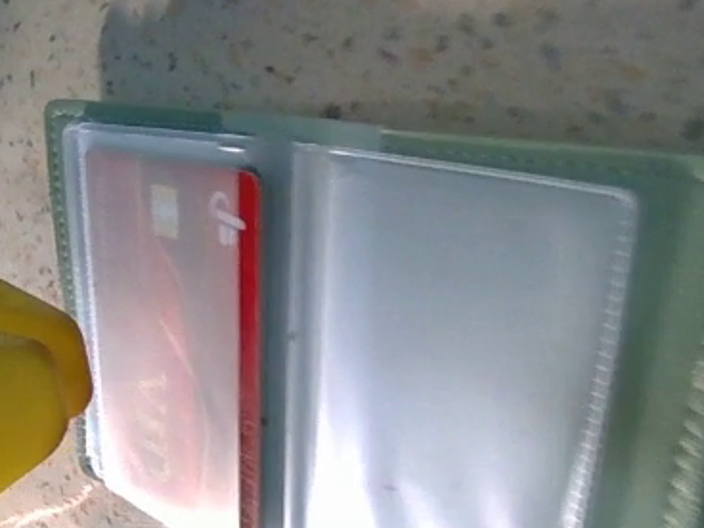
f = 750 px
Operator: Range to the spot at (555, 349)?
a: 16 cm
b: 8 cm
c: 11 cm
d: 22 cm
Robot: c
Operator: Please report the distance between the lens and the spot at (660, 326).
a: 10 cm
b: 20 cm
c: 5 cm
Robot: a
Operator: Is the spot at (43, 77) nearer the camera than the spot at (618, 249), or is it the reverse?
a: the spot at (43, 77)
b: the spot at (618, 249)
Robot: b
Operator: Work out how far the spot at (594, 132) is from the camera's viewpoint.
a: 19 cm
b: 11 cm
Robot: b
